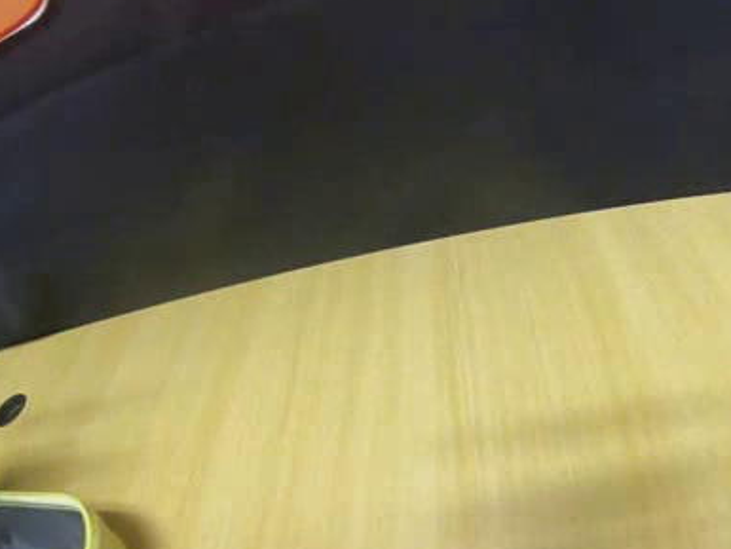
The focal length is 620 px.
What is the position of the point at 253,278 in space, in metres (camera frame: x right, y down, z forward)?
(-0.119, 0.003, 0.651)

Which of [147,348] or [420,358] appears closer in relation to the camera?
[420,358]

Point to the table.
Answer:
(627,456)

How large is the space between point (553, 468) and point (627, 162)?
329 millimetres

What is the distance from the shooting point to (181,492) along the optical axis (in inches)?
17.63

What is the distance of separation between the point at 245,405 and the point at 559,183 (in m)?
0.366

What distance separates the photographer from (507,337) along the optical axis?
0.488m

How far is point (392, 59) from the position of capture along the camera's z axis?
458 millimetres

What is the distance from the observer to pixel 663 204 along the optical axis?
22.52 inches

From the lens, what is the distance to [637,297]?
0.481 m

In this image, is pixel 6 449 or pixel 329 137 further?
pixel 6 449

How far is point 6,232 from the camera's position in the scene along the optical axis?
577mm

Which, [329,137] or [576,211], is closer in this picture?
[329,137]

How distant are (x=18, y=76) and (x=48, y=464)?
42.7 cm

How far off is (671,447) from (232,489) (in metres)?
0.325

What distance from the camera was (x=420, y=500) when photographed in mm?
380

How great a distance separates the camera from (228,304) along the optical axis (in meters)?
0.653

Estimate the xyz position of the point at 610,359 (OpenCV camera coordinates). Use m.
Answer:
(0.186, 0.066, 0.434)
